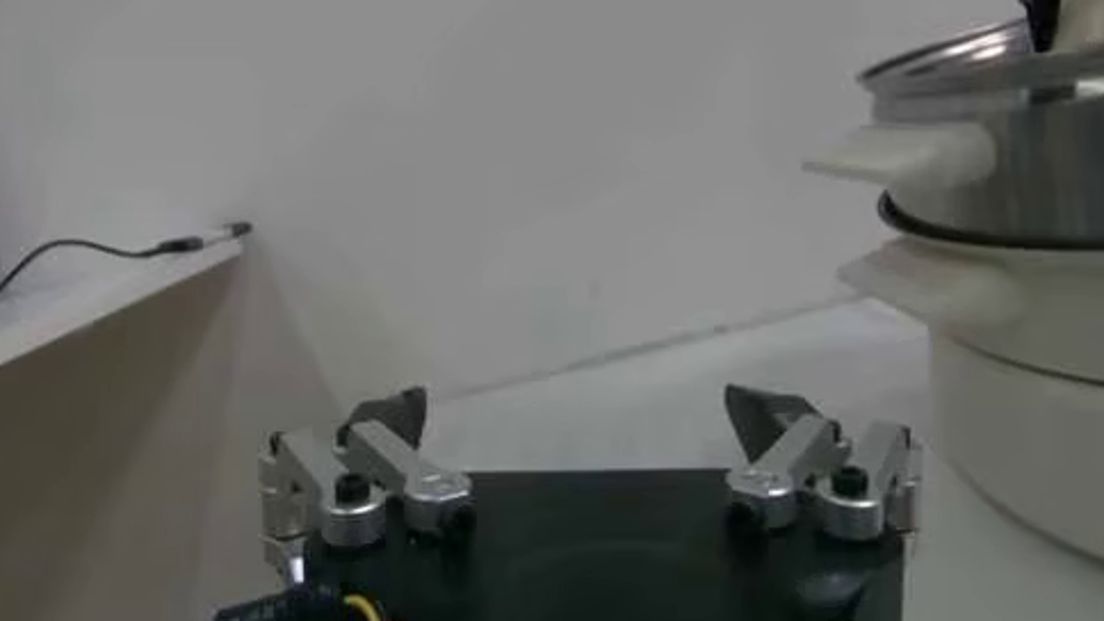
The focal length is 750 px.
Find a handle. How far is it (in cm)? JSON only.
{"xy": [954, 291], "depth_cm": 31.4}
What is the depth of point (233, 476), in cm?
79.4
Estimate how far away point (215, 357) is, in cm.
77.1
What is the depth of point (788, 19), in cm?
65.3
